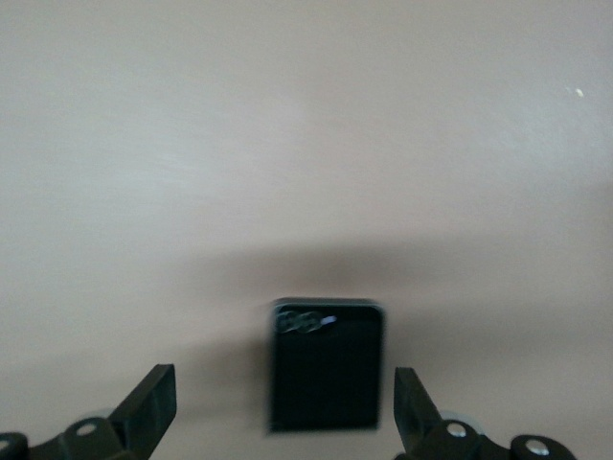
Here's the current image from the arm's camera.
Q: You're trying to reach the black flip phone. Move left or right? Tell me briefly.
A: I'd say right.
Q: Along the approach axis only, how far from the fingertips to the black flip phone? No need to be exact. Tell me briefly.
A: 6 cm ahead.
